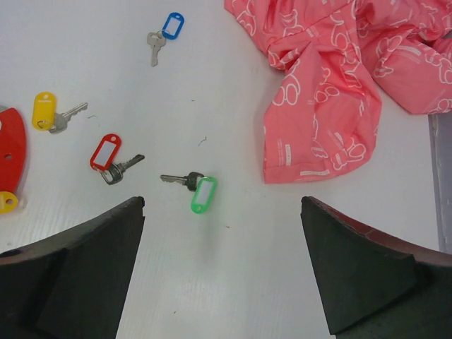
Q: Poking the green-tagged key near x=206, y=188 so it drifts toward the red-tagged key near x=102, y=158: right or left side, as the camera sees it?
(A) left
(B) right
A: (B) right
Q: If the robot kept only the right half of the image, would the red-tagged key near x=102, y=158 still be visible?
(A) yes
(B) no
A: (B) no
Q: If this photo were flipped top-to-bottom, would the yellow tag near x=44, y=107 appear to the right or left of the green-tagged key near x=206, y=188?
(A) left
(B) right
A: (A) left
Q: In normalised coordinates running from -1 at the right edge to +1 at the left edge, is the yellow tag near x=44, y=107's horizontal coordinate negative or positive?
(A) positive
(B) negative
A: (A) positive
